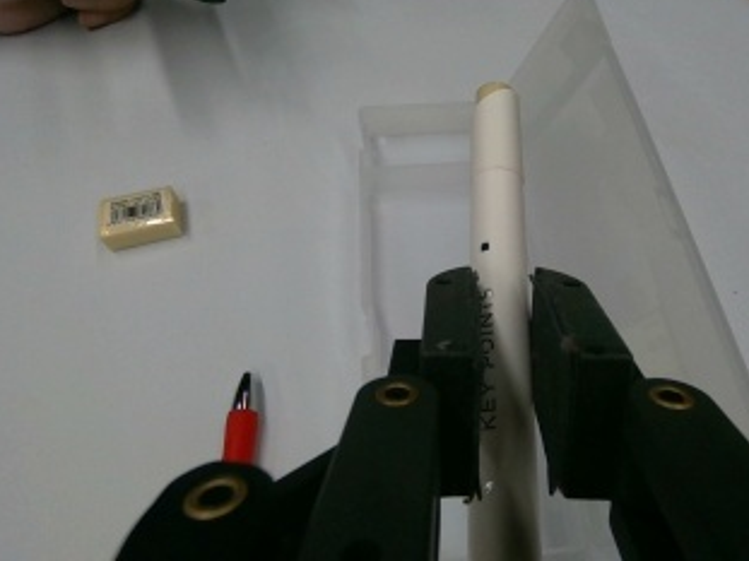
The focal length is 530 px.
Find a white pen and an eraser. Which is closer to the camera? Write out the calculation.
White pen: pixel (504, 511), depth ≈ 7.8 cm
Eraser: pixel (140, 217), depth ≈ 23.9 cm
Comparison: 7.8 < 23.9
Closer to the camera: white pen
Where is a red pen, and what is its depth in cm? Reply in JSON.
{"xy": [242, 417], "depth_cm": 19.6}
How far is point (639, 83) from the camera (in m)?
0.32
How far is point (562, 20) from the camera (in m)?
0.23
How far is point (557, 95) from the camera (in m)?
0.23
